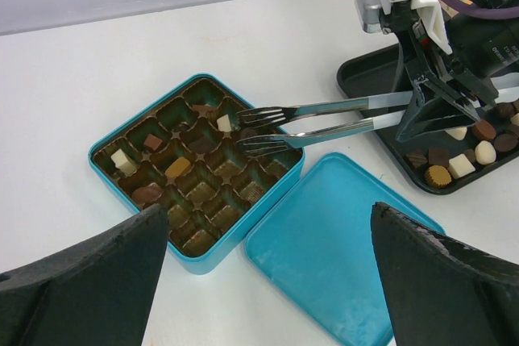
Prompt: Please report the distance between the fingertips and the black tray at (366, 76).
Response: The Euclidean distance from the gripper fingertips to the black tray at (366, 76) is 44.9 centimetres.

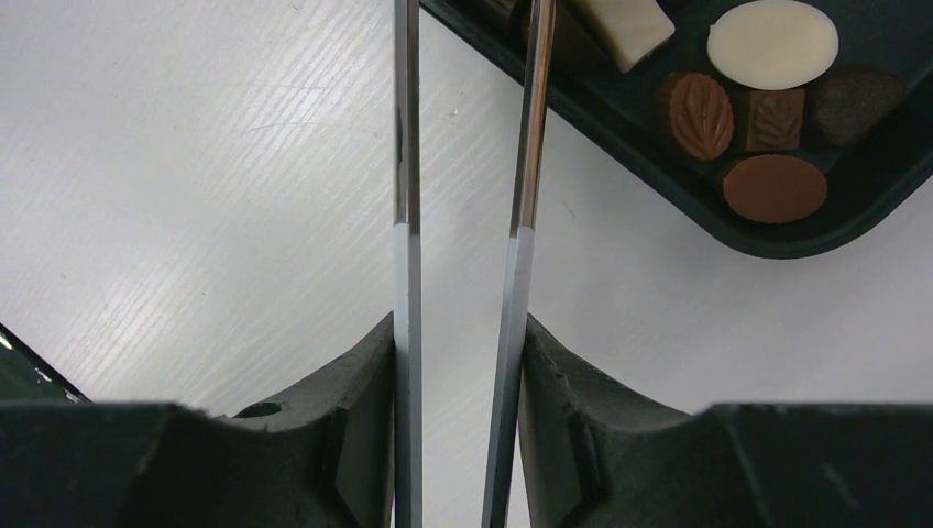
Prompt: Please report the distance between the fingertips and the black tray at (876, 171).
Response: The Euclidean distance from the gripper fingertips to the black tray at (876, 171) is 15.5 centimetres.

